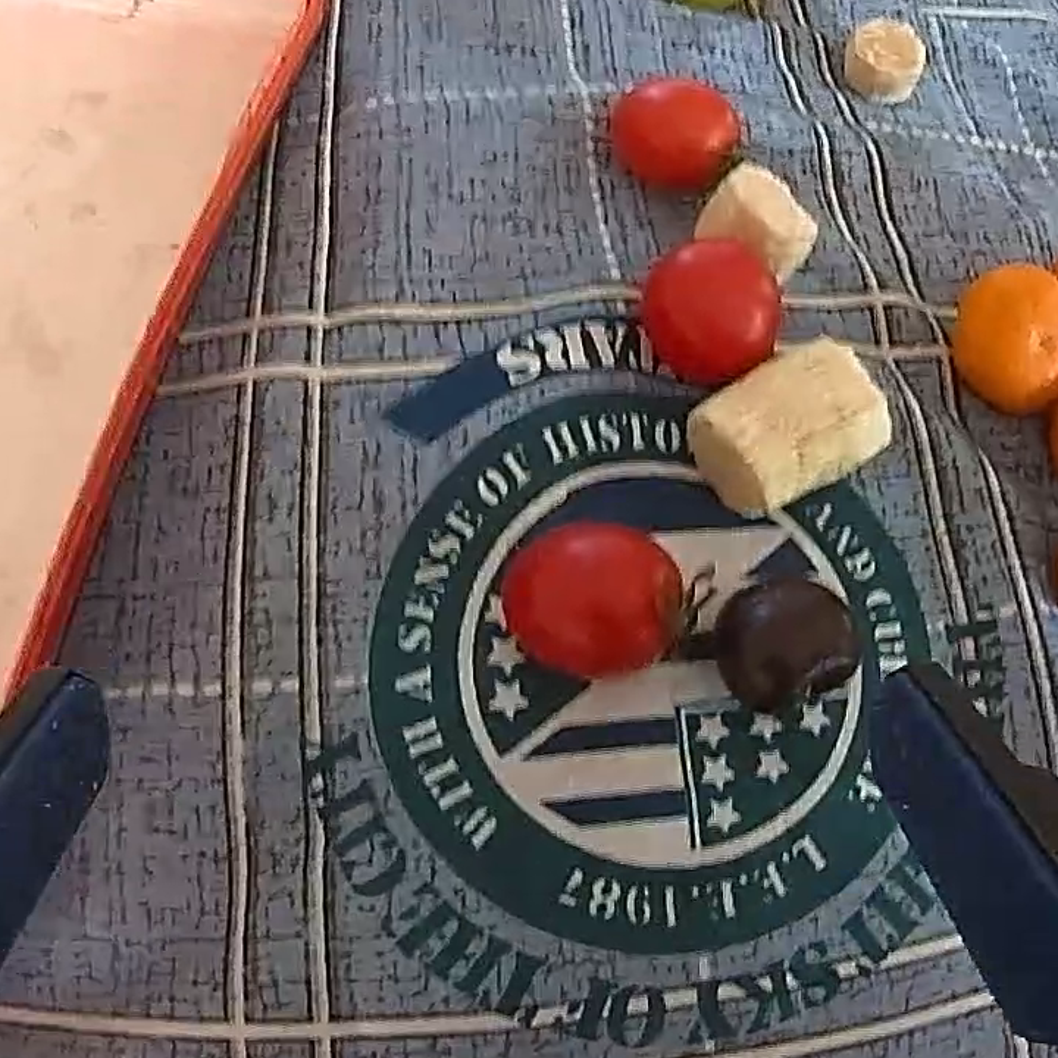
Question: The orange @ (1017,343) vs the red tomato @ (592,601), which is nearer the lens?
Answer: red tomato

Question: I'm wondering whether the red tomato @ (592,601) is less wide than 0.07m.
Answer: Yes.

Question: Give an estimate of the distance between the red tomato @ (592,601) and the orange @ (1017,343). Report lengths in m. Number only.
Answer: 0.120

